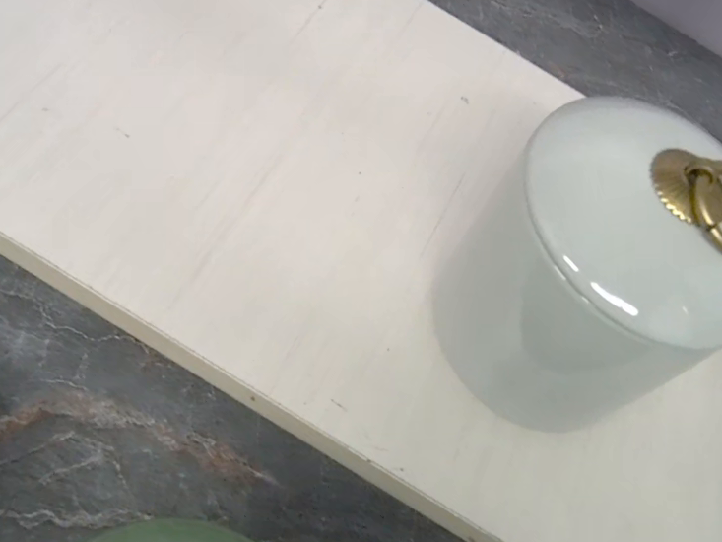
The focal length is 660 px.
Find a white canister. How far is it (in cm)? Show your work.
Location: (611, 273)
Opposite edges: (528, 143), (662, 384)
Apparent size = sqrt((662 - 528)^2 + (384 - 143)^2) = 276 px
Physical size ≈ 7.0 cm
Depth = focal length * physical size / apparent size = 660 * 7.0 / 276 = 16.7 cm
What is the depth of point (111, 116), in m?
0.24
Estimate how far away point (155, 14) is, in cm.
26.4
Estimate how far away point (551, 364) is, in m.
0.19
